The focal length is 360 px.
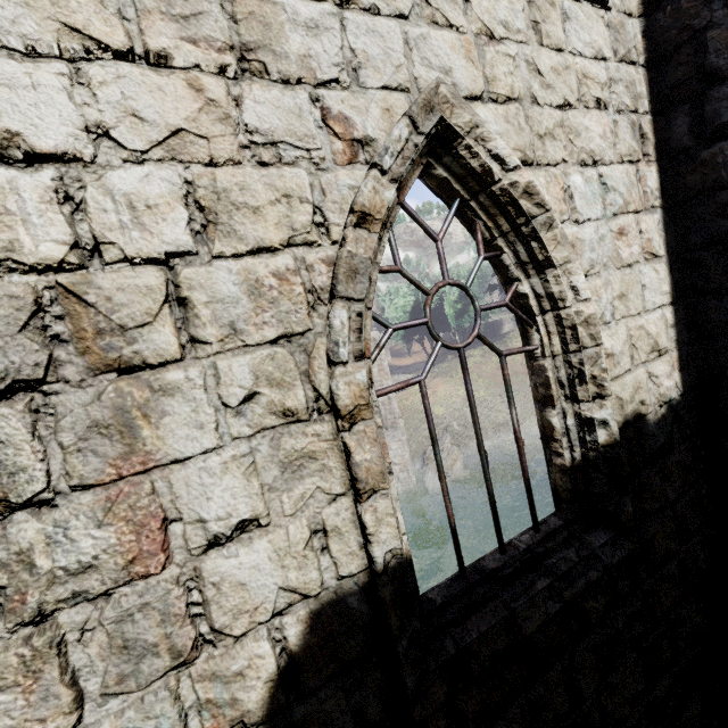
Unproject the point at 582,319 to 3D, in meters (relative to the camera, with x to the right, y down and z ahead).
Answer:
(1.60, -0.33, 2.66)

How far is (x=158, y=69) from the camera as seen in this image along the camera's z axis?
1.54 m

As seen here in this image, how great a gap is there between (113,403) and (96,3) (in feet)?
5.23

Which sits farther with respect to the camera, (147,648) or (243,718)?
(243,718)

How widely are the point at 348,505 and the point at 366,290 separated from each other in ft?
3.68

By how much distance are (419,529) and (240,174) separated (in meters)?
20.1

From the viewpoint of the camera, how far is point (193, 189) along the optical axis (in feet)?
5.19

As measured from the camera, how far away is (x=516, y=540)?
2.68 m

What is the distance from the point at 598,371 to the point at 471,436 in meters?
24.7

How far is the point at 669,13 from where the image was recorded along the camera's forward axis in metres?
3.07

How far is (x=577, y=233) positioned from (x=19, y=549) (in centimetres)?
356

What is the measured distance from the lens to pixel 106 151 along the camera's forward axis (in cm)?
145

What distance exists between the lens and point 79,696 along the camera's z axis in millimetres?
1349

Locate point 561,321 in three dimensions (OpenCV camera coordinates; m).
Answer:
(1.45, -0.31, 2.67)

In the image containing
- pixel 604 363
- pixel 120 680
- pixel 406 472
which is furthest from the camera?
pixel 406 472

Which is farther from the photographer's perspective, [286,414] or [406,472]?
[406,472]

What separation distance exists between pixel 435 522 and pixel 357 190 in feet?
65.4

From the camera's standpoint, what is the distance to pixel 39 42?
1.37 m

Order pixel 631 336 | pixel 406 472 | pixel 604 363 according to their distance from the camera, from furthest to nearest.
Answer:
pixel 406 472 > pixel 631 336 > pixel 604 363

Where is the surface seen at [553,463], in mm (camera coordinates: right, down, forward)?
(1517, 797, 2916)

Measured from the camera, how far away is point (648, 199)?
3.17m

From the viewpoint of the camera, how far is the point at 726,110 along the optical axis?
2.91m

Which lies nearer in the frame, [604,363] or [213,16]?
[213,16]
